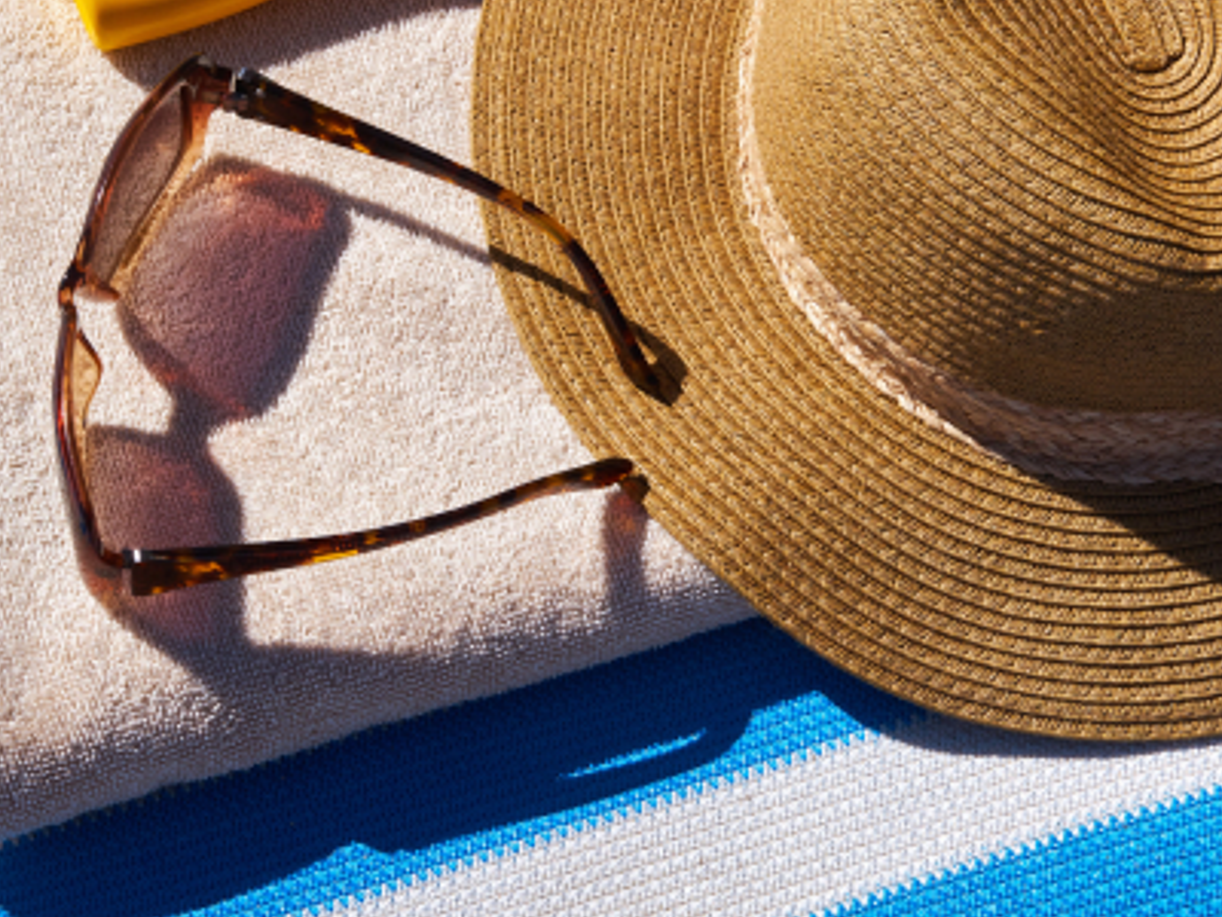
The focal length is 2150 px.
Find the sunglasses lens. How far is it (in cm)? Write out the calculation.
Location: (139, 184)
Endpoints: (99, 279), (178, 90)
Size in the image = √((178 − 99)² + (279 − 90)²) = 205 px
Actual size ≈ 5.5 cm
Depth = focal length × actual size ÷ size in the image = 2150 × 5.5 ÷ 205 = 57.7 cm
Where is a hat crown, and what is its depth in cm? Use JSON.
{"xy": [1110, 59], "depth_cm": 50.2}
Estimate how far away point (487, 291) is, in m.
0.60
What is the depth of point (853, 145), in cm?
51.0
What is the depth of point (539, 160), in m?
0.59
